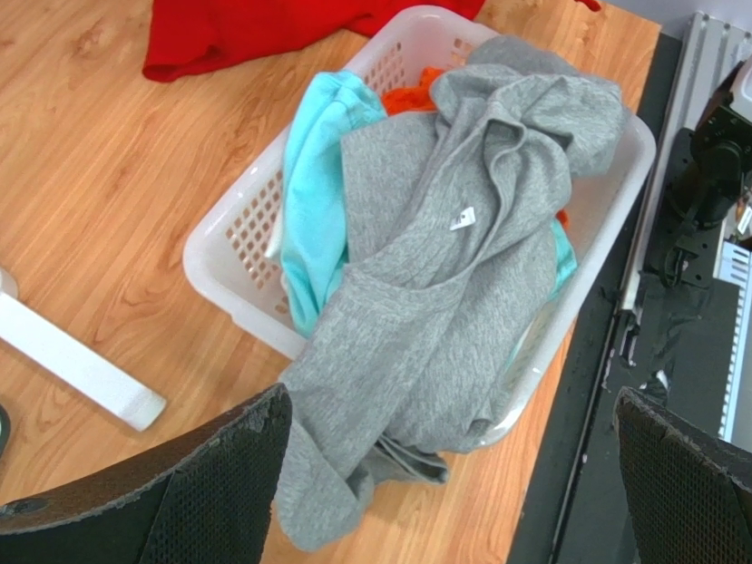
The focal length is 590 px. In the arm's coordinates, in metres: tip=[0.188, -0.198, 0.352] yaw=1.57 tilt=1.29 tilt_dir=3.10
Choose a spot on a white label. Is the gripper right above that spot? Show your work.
White label: pixel (464, 220)
Going straight down, the gripper lands at: (391, 529)
Error right in the picture: about 0.034 m
Error up in the picture: about 0.184 m
Picture right, in the arm's axes = (cos(yaw), sin(yaw)) = (cos(1.57), sin(1.57)) = (0.001, 1.000)
Picture up, in the arm's axes = (-sin(yaw), cos(yaw)) = (-1.000, 0.001)
Move = error right * picture right + error up * picture up = 0.034 * (0.001, 1.000) + 0.184 * (-1.000, 0.001) = (-0.184, 0.034) m
Goal = tip + move = (0.188, -0.198) + (-0.184, 0.034) = (0.004, -0.164) m
Distance to move = sqrt((-0.184)^2 + 0.034^2) = 0.187 m
Lined up (within 0.02 m)? 0.187 >= 0.02, so no
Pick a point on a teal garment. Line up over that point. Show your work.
Teal garment: pixel (339, 107)
Going straight down, the gripper lands at: (391, 529)
Error right in the picture: about -0.060 m
Error up in the picture: about 0.294 m
Picture right, in the arm's axes = (cos(yaw), sin(yaw)) = (cos(1.57), sin(1.57)) = (0.001, 1.000)
Picture up, in the arm's axes = (-sin(yaw), cos(yaw)) = (-1.000, 0.001)
Move = error right * picture right + error up * picture up = -0.060 * (0.001, 1.000) + 0.294 * (-1.000, 0.001) = (-0.294, -0.060) m
Goal = tip + move = (0.188, -0.198) + (-0.294, -0.060) = (-0.106, -0.258) m
Distance to move = sqrt((-0.294)^2 + (-0.060)^2) = 0.300 m
Lined up before moving (within 0.02 m)? 0.300 >= 0.02, so no
